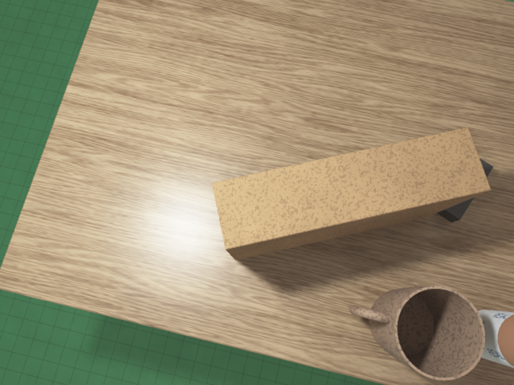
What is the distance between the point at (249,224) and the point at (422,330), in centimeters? 28
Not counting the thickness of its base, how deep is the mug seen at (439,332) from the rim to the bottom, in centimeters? 11
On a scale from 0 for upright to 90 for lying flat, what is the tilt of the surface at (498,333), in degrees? 0
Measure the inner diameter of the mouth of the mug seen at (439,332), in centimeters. 8
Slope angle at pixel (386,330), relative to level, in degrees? 89
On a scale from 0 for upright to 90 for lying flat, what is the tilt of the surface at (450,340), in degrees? 2
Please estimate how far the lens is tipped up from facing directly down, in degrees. 13
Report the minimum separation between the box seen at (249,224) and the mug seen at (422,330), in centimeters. 8
